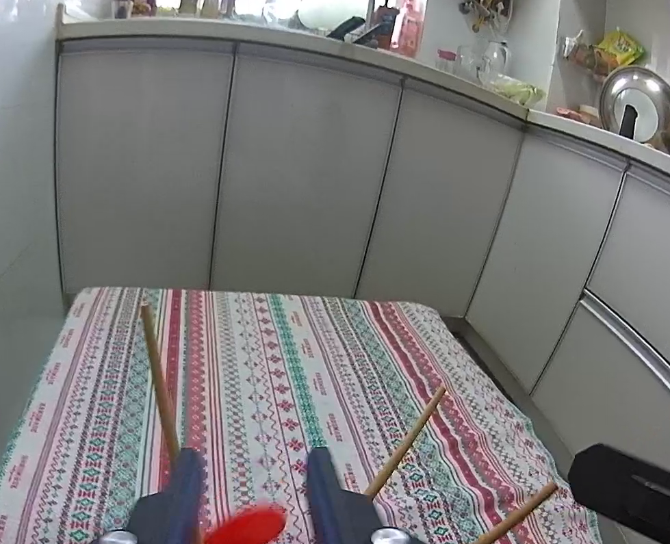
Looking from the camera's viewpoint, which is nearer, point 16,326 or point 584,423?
point 16,326

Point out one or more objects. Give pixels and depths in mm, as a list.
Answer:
- striped worktop (303, 371): 505 mm
- cabinets (303, 165): 1001 mm

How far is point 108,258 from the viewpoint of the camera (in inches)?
37.42

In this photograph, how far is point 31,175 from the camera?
0.682m

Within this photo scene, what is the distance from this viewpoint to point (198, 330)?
530 millimetres

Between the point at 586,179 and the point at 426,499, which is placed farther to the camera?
the point at 586,179

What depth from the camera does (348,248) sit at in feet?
3.717

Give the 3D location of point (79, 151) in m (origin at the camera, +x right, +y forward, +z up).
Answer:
(-0.567, 0.823, 0.310)

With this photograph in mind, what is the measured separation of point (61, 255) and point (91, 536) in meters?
0.882

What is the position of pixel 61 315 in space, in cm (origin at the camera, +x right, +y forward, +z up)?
(-71.7, 94.2, -8.9)

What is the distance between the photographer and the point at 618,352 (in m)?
0.776

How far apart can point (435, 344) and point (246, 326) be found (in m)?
0.295

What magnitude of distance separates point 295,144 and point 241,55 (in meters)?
0.251

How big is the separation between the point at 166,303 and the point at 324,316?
23.6 cm

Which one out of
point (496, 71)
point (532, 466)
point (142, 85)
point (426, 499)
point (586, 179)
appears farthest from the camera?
point (496, 71)

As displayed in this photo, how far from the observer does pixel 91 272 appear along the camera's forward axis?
0.950 meters

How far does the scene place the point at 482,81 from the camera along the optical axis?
4.630ft

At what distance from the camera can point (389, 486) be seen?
14.58 inches
